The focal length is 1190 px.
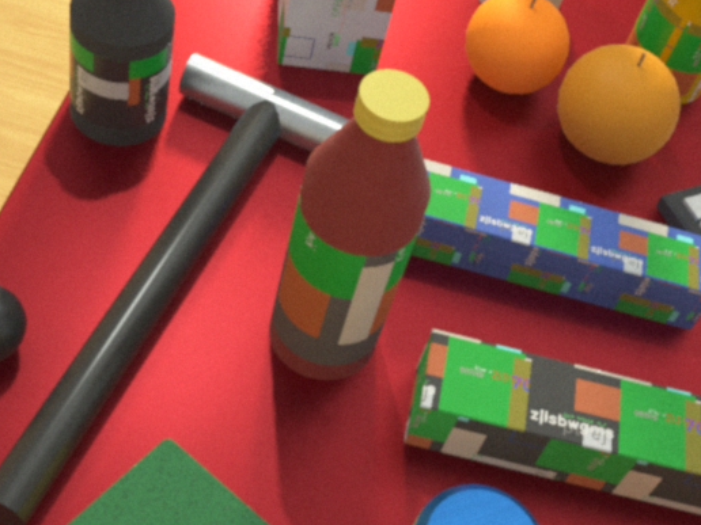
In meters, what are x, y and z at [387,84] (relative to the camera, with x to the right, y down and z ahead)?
(0.016, -0.075, 0.505)

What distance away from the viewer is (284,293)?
602mm

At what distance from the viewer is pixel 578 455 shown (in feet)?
1.967

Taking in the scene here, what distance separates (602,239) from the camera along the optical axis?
67.8cm

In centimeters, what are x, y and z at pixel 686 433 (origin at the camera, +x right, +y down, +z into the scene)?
(17.2, 8.8, 60.7)

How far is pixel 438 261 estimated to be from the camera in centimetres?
69.3

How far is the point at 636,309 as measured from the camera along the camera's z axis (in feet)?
2.271

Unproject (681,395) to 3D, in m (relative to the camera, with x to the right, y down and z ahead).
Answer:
(0.173, 0.070, 0.620)

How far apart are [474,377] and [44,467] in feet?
0.692

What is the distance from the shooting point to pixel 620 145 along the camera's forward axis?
72.5cm

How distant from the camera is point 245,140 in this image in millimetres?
688

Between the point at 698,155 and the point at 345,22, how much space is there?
0.253 m

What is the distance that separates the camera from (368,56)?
76.0cm

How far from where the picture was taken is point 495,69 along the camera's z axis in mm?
753

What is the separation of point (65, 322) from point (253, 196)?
0.441 feet
